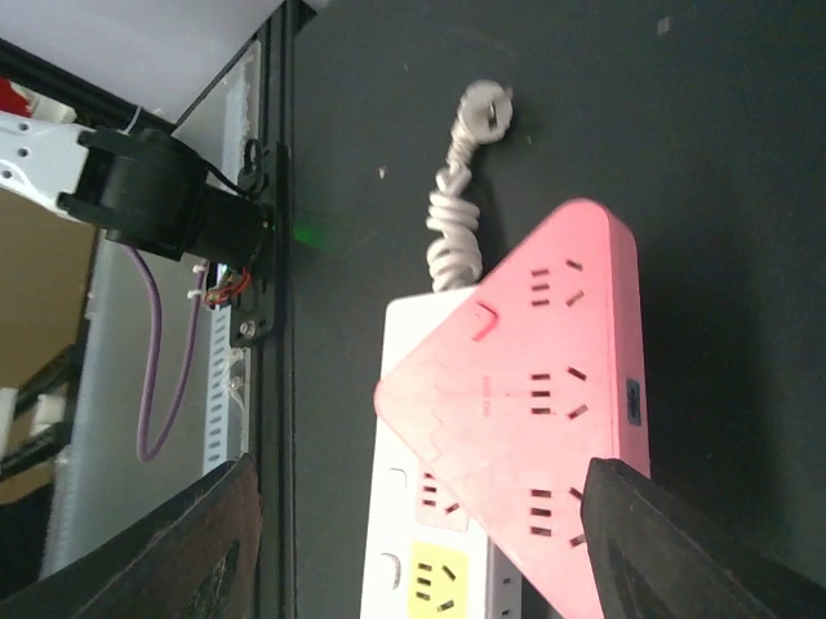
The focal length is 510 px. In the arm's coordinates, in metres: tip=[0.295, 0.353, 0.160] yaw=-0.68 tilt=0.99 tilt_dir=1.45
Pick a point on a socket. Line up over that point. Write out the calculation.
Socket: at (523, 387)
Where the gripper would land: (659, 485)
Gap right in the image ≈ -0.028 m
Gap up in the image ≈ 0.036 m
Image right, in the arm's axes = (cos(yaw), sin(yaw)) = (cos(-0.68), sin(-0.68)) = (0.778, -0.629)
Image up, in the arm's axes = (-sin(yaw), cos(yaw)) = (0.629, 0.778)
Move = gap right × image right + gap up × image up = -0.028 × (0.778, -0.629) + 0.036 × (0.629, 0.778) = (0.001, 0.046) m
New position = tip + move = (0.295, 0.353) + (0.001, 0.046) = (0.296, 0.399) m
Distance to move = √(0.001² + 0.046²) = 0.046 m
Already lined up (within 0.02 m)? 0.046 ≥ 0.02, so no
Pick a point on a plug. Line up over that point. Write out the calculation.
Plug: at (485, 108)
Where the gripper would land: (659, 485)
Gap right in the image ≈ -0.059 m
Gap up in the image ≈ 0.212 m
Image right, in the arm's axes = (cos(yaw), sin(yaw)) = (cos(-0.68), sin(-0.68)) = (0.778, -0.629)
Image up, in the arm's axes = (-sin(yaw), cos(yaw)) = (0.629, 0.778)
Move = gap right × image right + gap up × image up = -0.059 × (0.778, -0.629) + 0.212 × (0.629, 0.778) = (0.087, 0.202) m
New position = tip + move = (0.295, 0.353) + (0.087, 0.202) = (0.382, 0.555) m
Distance to move = √(0.087² + 0.202²) = 0.220 m
Already lined up (within 0.02 m)? 0.220 ≥ 0.02, so no
